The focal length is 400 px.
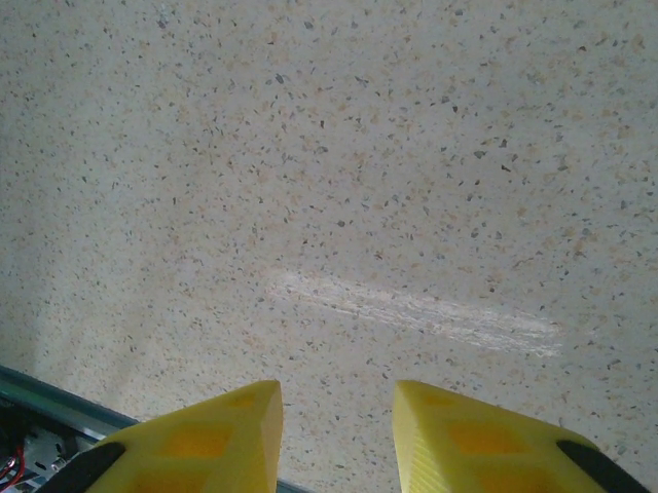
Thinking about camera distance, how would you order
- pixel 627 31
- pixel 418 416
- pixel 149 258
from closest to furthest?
pixel 418 416 < pixel 627 31 < pixel 149 258

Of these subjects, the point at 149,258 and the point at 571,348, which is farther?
the point at 149,258

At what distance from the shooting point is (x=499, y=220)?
0.172 m

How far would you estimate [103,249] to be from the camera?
27.2cm

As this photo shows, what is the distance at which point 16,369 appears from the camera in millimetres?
367

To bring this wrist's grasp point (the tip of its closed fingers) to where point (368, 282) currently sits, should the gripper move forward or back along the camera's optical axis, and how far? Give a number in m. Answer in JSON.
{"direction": "forward", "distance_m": 0.112}

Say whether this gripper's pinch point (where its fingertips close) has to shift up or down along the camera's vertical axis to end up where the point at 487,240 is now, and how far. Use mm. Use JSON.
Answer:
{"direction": "up", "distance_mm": 39}

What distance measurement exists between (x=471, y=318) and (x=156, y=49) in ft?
0.690

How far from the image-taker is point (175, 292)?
0.849 feet

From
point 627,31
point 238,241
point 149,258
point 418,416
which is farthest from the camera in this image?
point 149,258

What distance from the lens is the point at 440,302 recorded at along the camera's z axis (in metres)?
0.194

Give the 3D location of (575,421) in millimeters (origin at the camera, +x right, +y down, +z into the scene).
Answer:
(115, 80, 187)

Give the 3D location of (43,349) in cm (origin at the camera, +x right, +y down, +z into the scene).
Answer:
(-24.5, 8.5, 34.1)

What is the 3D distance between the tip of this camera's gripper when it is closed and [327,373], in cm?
14.5

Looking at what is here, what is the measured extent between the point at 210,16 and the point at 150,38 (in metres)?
0.039

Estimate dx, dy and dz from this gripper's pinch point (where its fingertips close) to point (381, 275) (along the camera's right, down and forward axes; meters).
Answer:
(0.024, -0.022, 0.108)

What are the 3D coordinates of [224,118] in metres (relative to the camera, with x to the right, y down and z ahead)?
(-0.055, -0.068, 0.207)

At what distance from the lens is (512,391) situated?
19.4 cm

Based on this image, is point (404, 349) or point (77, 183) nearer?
point (404, 349)

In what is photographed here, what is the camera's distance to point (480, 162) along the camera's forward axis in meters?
0.168

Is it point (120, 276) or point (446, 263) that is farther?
point (120, 276)

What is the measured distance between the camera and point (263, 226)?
218 millimetres

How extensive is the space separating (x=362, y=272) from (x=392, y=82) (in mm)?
90

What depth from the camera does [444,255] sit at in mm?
186

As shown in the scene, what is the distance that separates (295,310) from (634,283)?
159mm

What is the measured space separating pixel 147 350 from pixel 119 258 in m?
0.070

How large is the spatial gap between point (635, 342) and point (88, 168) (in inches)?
12.14
